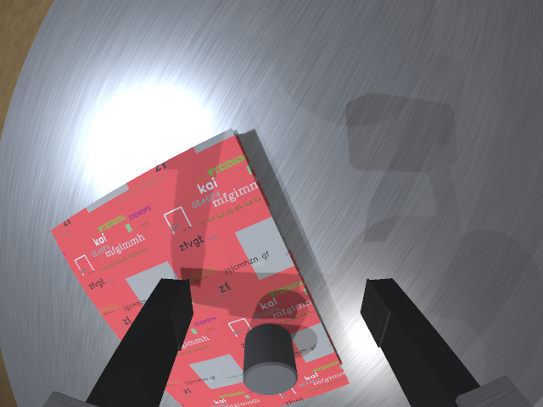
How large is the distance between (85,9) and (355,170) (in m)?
0.220

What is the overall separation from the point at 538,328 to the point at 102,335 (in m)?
0.531

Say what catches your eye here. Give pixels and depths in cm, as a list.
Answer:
- book [224, 264]: 14.7 cm
- cylinder [269, 360]: 12.4 cm

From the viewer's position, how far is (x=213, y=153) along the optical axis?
0.434ft

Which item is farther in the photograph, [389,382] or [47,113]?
[389,382]

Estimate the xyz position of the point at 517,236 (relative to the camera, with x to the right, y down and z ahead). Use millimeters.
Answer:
(233, 32, 182)

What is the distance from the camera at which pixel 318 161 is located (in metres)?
0.160

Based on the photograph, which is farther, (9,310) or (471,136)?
(9,310)

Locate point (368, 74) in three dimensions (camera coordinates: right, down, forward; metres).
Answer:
(0.060, -0.080, 0.148)

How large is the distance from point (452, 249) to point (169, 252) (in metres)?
0.203

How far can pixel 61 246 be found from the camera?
0.140m

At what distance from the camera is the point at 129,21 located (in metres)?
0.132

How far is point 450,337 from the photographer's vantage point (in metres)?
0.203

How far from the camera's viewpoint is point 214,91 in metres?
0.148

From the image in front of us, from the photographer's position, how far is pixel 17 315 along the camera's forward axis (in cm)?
18.1

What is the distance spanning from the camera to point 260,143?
156 mm

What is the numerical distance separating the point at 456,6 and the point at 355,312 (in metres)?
0.250

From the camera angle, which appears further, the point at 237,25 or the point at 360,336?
the point at 360,336
